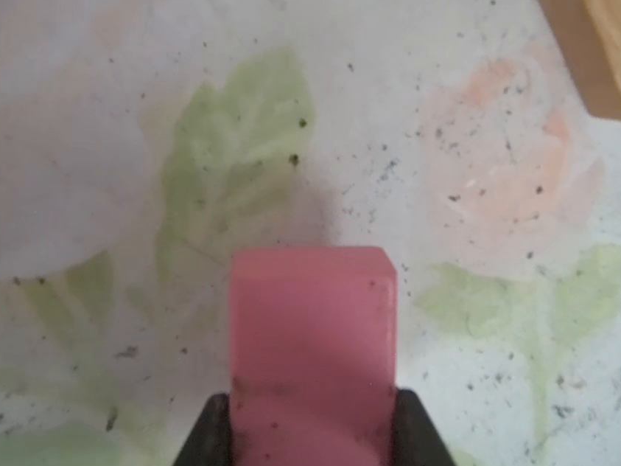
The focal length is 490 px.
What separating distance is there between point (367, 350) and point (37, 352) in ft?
0.239

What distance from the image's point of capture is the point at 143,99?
0.101 m

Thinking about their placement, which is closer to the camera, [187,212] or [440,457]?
[440,457]

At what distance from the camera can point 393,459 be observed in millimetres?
93

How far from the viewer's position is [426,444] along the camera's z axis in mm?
85

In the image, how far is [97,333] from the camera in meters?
0.113

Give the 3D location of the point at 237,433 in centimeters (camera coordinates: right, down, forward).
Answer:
(-1.2, 3.0, 9.0)

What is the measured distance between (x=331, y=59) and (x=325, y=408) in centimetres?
6.3

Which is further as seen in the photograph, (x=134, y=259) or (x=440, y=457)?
(x=134, y=259)

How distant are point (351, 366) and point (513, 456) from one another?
69mm

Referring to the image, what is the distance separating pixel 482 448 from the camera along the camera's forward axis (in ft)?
0.430

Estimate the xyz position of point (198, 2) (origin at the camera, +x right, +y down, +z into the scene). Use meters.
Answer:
(-0.023, -0.044, 0.097)

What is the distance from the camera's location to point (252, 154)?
106mm

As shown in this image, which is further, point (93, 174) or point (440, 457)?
point (93, 174)

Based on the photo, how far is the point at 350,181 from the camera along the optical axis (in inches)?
4.33

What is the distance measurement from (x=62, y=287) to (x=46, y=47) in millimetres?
47

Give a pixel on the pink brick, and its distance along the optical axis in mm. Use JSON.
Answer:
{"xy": [312, 319], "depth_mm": 87}

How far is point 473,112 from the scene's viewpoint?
0.109 metres
